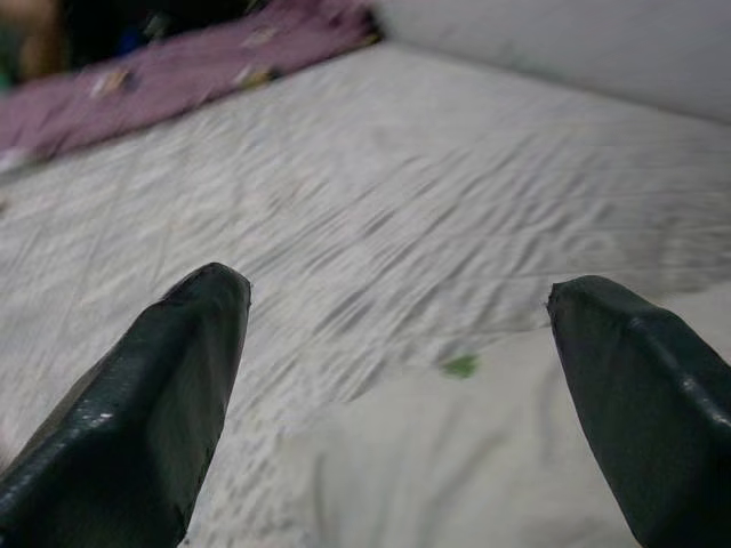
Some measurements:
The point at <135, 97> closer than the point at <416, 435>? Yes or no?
No.

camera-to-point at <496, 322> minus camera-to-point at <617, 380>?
By about 20.4 inches.

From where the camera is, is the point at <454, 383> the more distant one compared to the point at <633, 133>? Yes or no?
No.

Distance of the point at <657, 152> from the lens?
Roughly 37.7 inches from the viewpoint.

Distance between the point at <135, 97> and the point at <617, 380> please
Estimated: 48.8 inches.

